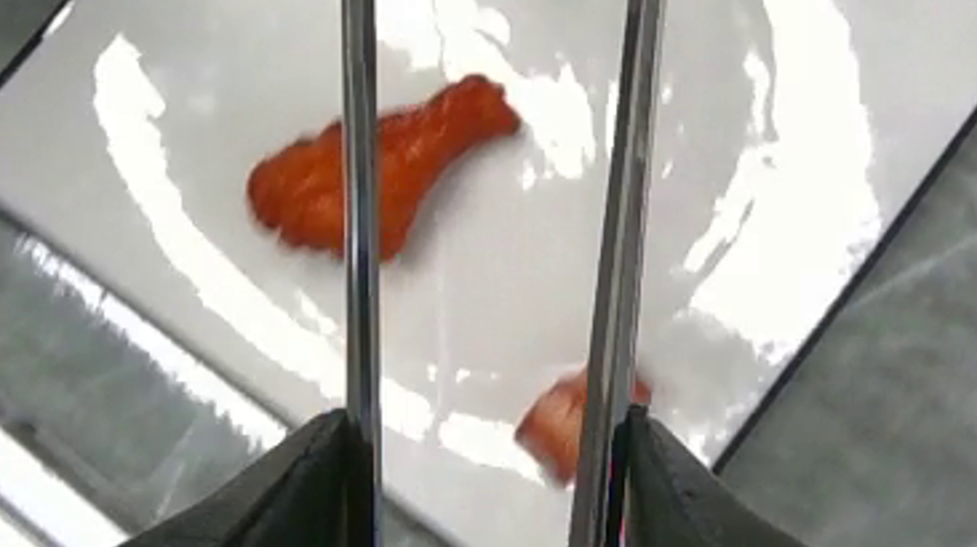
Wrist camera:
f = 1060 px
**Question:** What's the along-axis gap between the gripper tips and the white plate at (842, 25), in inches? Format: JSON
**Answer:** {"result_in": 6.3}

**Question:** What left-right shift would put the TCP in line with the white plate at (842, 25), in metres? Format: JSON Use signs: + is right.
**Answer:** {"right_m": 0.090}

